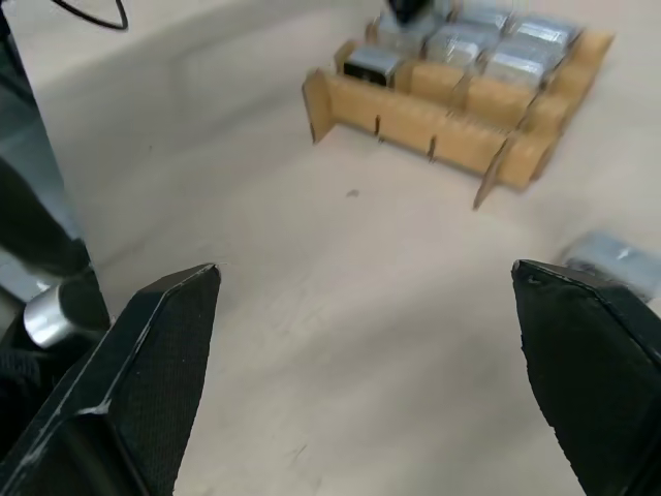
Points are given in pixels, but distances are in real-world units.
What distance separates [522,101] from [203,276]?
10.43 inches

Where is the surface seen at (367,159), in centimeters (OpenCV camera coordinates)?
(3.2, -6.5, 30.7)

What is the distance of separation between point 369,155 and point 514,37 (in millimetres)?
140

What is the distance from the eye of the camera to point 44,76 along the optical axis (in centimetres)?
42.9

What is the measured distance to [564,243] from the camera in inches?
9.54

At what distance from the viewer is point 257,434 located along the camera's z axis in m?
0.20

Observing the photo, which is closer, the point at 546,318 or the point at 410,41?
the point at 546,318

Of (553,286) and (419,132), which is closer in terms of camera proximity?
(553,286)

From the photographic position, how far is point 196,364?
8.3 centimetres

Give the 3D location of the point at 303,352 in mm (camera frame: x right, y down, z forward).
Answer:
(-12, 58, 226)

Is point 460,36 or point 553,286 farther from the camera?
point 460,36

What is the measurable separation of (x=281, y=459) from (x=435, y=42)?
296mm

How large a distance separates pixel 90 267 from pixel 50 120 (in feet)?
0.58

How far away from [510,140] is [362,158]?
10.5 cm

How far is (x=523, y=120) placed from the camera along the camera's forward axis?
0.27m

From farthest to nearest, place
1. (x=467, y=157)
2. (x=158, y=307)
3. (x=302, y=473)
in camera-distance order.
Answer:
(x=467, y=157) → (x=302, y=473) → (x=158, y=307)

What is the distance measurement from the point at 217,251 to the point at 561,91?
26.0cm

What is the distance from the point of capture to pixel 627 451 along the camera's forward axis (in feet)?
0.20

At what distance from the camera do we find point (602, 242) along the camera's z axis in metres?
0.20

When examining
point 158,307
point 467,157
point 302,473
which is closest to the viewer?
point 158,307

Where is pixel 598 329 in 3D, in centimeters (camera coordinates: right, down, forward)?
(4.6, 1.4, 6.8)

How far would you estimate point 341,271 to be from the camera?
0.25 m

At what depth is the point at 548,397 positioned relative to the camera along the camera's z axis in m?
0.08
